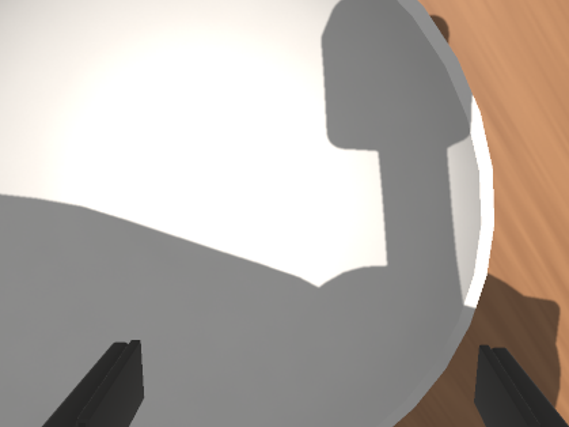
Which is farther away in this picture, the spot at pixel (451, 392) or the spot at pixel (428, 83)? Answer: It's the spot at pixel (451, 392).
Which is farther away in this picture, the spot at pixel (553, 286) or the spot at pixel (489, 30)? Answer: It's the spot at pixel (553, 286).
Please determine how far apart the spot at pixel (451, 392) and the bowl at (178, 180) are. Answer: Approximately 12.0 cm.
what is distance of the bowl at (178, 180) to the camera Answer: 15.2 cm from the camera.
